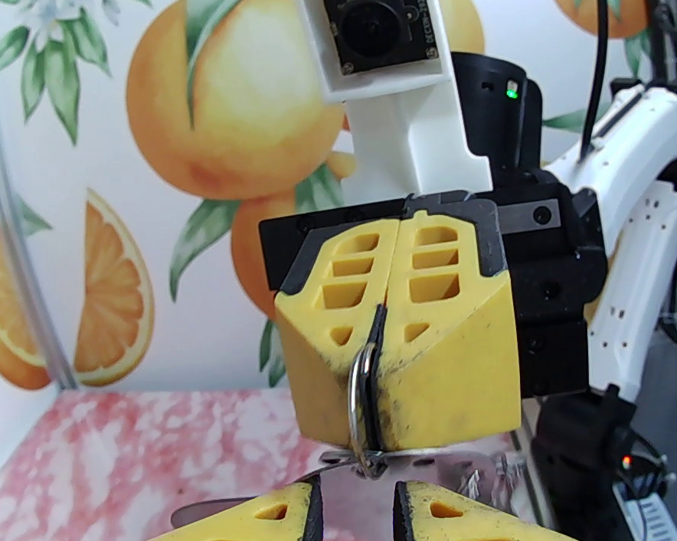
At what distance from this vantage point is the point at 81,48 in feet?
2.02

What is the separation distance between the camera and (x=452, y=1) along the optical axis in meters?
0.57

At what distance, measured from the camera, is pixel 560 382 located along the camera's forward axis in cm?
14.8

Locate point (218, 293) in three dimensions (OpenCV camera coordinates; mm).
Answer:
(-174, 34, 743)

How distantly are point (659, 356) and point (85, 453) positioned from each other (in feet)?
2.72

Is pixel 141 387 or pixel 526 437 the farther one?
pixel 141 387

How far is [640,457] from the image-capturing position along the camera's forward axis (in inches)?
18.45

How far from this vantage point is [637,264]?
368 millimetres

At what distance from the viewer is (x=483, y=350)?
0.09 meters

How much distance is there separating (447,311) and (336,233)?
5.4 cm

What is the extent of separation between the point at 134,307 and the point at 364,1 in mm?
731

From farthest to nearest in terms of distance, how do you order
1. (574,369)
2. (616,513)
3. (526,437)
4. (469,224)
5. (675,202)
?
(526,437) → (616,513) → (675,202) → (574,369) → (469,224)

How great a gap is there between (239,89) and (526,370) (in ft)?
1.90

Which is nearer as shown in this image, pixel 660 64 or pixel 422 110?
pixel 422 110

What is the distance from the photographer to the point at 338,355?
0.300 feet

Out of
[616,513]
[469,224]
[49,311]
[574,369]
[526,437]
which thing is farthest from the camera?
[49,311]

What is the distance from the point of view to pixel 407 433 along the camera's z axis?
0.277ft

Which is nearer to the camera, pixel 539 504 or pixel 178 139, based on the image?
pixel 539 504

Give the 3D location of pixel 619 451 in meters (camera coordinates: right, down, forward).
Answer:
(0.243, 0.162, 0.379)

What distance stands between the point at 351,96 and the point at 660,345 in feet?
2.38

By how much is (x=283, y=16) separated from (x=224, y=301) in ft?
1.34

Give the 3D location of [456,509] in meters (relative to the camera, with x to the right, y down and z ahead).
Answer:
(0.019, 0.040, 0.078)

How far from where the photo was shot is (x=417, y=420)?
86 mm
